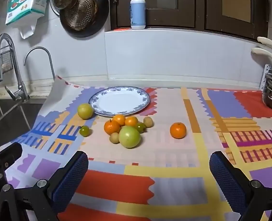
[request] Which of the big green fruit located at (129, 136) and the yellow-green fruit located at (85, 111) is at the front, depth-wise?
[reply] the big green fruit
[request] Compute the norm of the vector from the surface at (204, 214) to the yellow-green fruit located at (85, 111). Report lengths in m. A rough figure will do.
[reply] 0.39 m
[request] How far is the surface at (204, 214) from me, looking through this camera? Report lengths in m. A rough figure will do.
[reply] 0.18 m
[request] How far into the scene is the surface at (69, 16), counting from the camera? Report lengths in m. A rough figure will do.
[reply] 0.46 m
